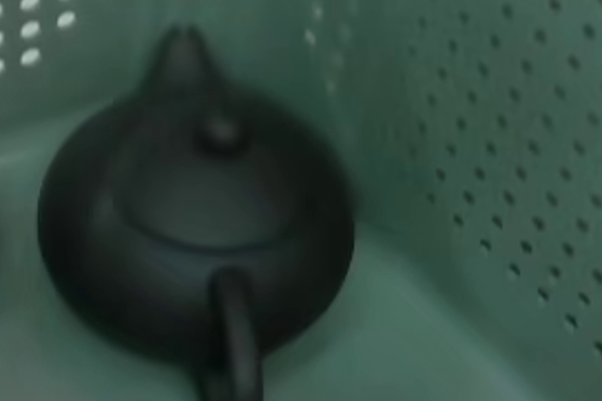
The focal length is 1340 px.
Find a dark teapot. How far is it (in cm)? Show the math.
Position in the image: (198, 235)
Edges: (87, 122), (303, 329)
Apparent size = √((303 − 87)² + (329 − 122)²) = 299 px
True size ≈ 8.1 cm
Distance from the camera = focal length × true size ÷ apparent size = 1340 × 8.1 ÷ 299 = 36.3 cm
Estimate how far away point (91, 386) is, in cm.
34.8
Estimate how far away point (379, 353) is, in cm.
37.4
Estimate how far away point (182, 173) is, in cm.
34.0
